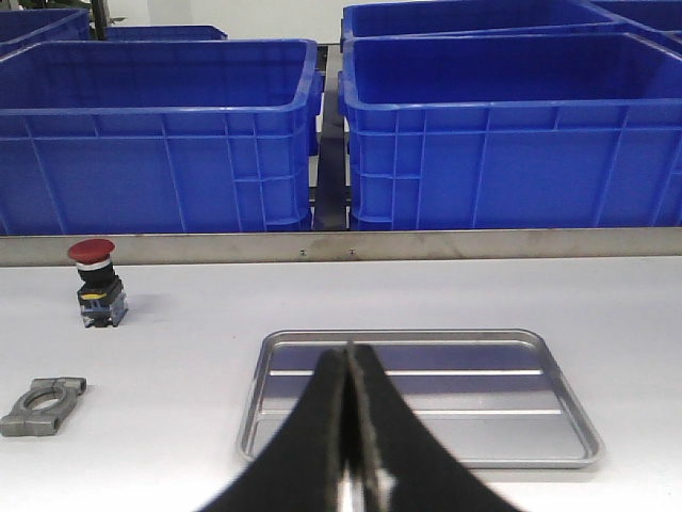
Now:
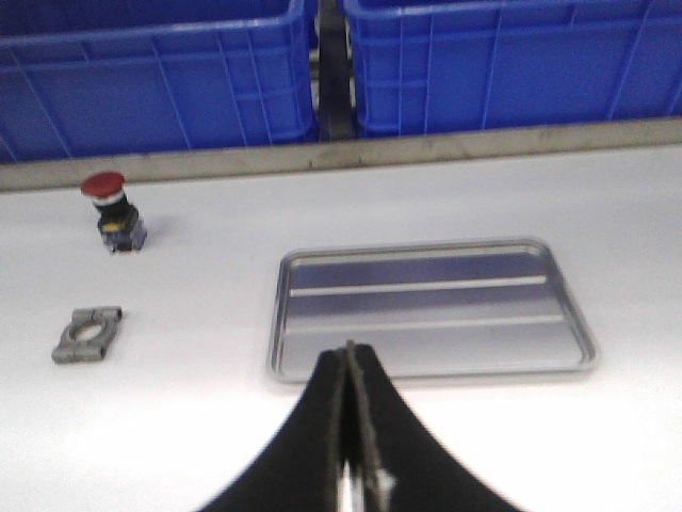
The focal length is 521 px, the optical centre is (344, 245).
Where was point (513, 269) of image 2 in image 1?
[506, 360]
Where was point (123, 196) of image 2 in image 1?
[109, 264]
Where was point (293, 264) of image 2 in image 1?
[276, 344]
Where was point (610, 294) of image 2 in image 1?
[609, 391]
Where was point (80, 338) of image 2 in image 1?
[35, 408]
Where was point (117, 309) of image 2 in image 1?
[81, 381]
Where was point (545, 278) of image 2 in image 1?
[540, 372]
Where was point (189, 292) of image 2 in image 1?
[162, 368]
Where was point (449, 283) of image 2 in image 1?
[439, 370]
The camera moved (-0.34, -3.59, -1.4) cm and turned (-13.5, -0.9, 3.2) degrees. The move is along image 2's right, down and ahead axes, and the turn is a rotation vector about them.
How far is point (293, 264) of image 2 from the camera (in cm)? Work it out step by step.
Same point in image 1: (276, 344)
Lens distortion: small
With the camera's turn undone = (276, 344) rotated by (13.5, 0.9, -3.2) degrees = (288, 223)
Parallax in y = 223 - 264 = -41 px
Pixels from centre = 223 - 245 = -22 px
Depth = (focal length × move down - pixels from centre × move ahead) / parallax = (521 × (-3.59) - (-22) × (-1.4)) / (-41) = (-1870.39 - 30.8) / (-41) = -1901.19 / (-41) = 46.4 cm
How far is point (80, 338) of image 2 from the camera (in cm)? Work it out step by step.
Same point in image 1: (35, 408)
Lens distortion: small
With the camera's turn undone = (35, 408) rotated by (13.5, 0.9, -3.2) degrees = (66, 295)
Parallax in y = 295 - 338 = -43 px
Pixels from centre = 295 - 245 = 50 px
Depth = (focal length × move down - pixels from centre × move ahead) / parallax = (521 × (-3.59) - 50 × (-1.4)) / (-43) = (-1870.39 - (-70)) / (-43) = -1800.39 / (-43) = 41.9 cm
